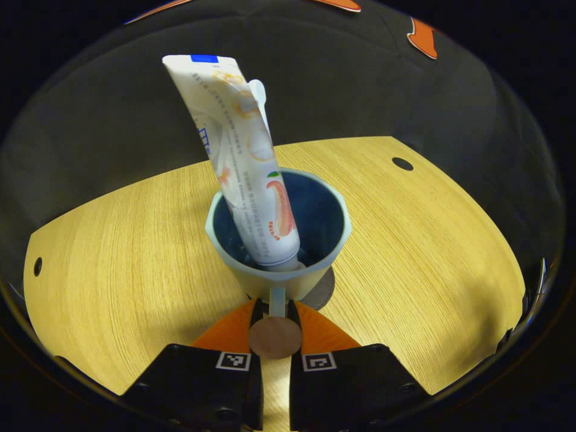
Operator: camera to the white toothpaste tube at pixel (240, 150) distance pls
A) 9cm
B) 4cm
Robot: A
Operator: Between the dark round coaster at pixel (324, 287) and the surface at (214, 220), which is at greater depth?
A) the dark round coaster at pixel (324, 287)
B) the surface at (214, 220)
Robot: A
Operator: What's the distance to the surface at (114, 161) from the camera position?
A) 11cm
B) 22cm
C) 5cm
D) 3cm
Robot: B
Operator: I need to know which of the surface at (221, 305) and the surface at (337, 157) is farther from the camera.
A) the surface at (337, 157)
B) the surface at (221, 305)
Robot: A
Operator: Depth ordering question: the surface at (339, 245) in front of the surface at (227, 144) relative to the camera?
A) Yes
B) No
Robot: B
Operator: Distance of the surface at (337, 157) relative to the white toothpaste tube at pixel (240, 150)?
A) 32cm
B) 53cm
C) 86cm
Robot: A
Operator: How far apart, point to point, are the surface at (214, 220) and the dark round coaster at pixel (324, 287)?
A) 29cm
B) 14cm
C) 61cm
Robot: B
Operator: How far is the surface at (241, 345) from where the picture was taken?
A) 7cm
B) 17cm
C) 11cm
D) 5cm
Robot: A
